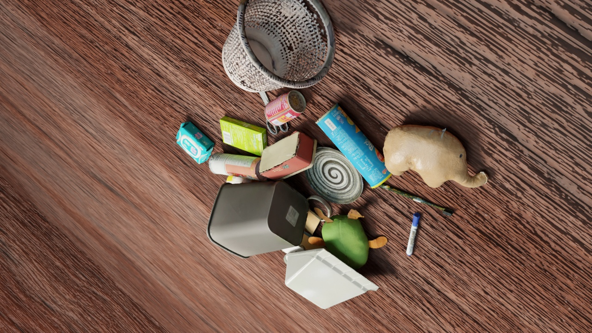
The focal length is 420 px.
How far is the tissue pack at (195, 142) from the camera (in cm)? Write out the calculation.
Edges: (179, 127), (210, 156)
Actual size across the view ≈ 13.7 cm
Apparent size = √((210 − 179)² + (156 − 127)²) = 42 px
Distance from the camera = focal length × actual size / apparent size = 420 × 13.7 / 42 = 137.0 cm
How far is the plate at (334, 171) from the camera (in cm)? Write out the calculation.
Edges: (316, 148), (361, 193)
Actual size across the view ≈ 16.9 cm
Apparent size = √((361 − 316)² + (193 − 148)²) = 64 px
Distance from the camera = focal length × actual size / apparent size = 420 × 16.9 / 64 = 110.9 cm
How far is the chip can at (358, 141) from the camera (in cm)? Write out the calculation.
Edges: (326, 112), (385, 181)
Actual size across the view ≈ 21.6 cm
Apparent size = √((385 − 326)² + (181 − 112)²) = 91 px
Distance from the camera = focal length × actual size / apparent size = 420 × 21.6 / 91 = 99.7 cm
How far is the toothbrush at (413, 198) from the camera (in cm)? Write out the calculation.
Edges: (380, 185), (453, 213)
Actual size across the view ≈ 18.9 cm
Apparent size = √((453 − 380)² + (213 − 185)²) = 78 px
Distance from the camera = focal length × actual size / apparent size = 420 × 18.9 / 78 = 101.8 cm
